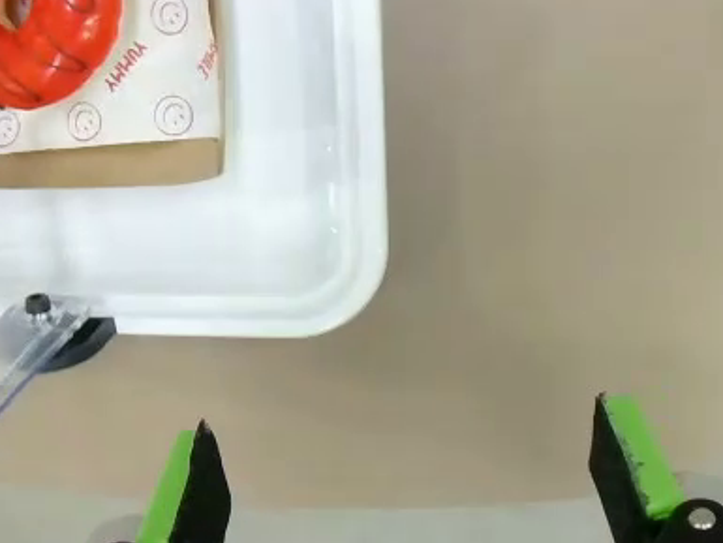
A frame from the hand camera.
- What's the depth of the spot at pixel (282,160) in this frame? No need to be exact. Reply in plain English.
- The spot at pixel (282,160) appears at a camera distance of 11 inches.
- Need depth of the spot at pixel (641,372) from the camera. No need to be exact. Reply in plain English.
- From the viewpoint of this photo, the spot at pixel (641,372) is 13 inches away.
- camera to the spot at pixel (678,51) distance pls
No need to be exact. Reply in plain English.
- The scene depth at the spot at pixel (678,51) is 11 inches.
